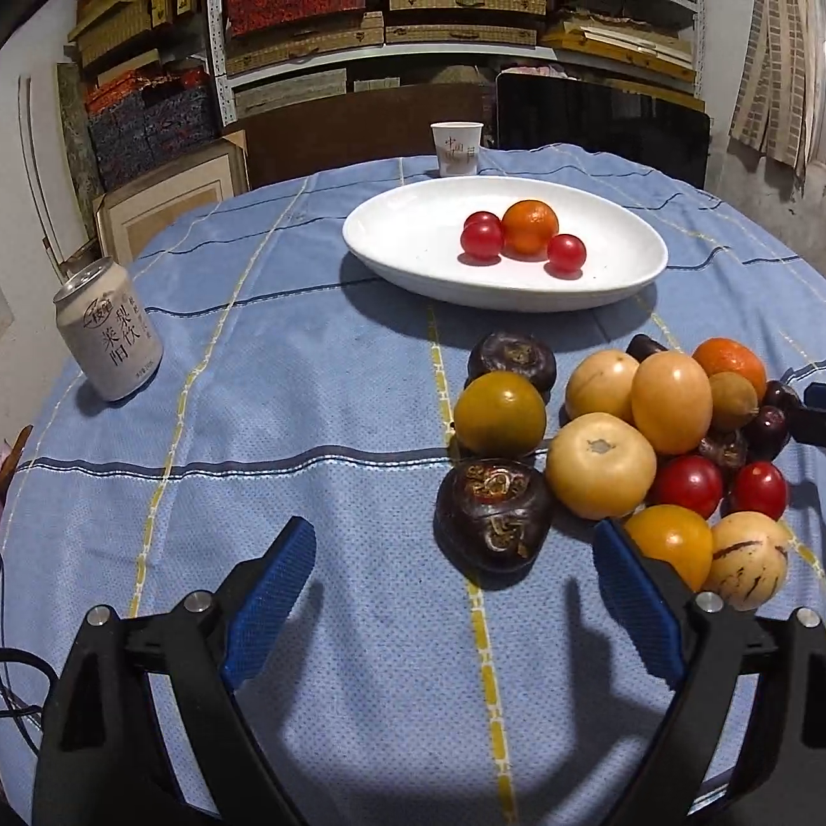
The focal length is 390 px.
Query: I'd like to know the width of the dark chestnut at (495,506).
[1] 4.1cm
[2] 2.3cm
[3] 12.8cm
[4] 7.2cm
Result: 1
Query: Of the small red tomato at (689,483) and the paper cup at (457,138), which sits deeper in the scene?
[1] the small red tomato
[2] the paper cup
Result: 2
